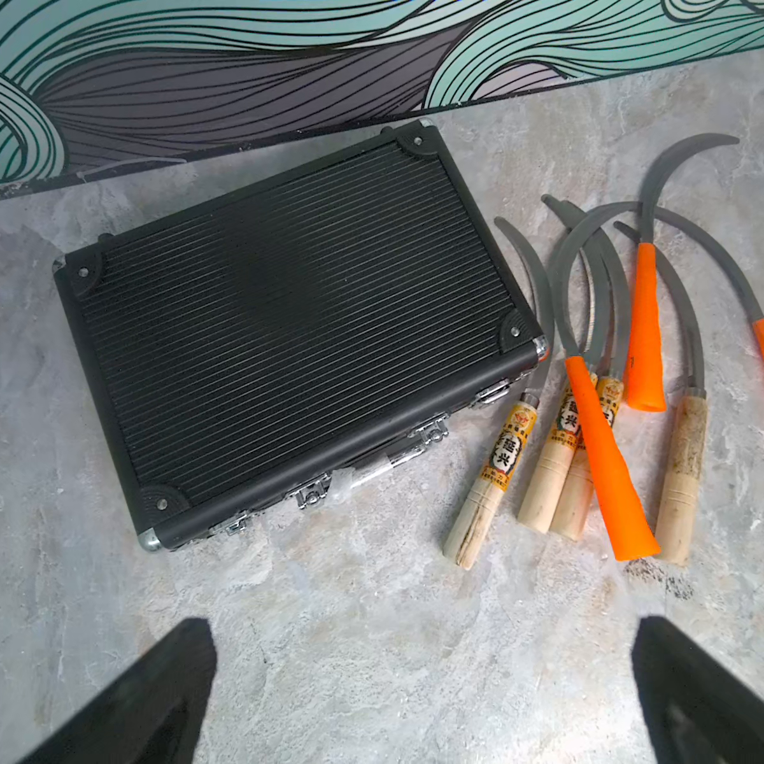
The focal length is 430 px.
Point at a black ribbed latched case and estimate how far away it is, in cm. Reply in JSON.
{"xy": [309, 314], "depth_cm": 30.0}
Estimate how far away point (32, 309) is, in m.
0.351
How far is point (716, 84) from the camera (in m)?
0.447
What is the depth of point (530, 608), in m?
0.328
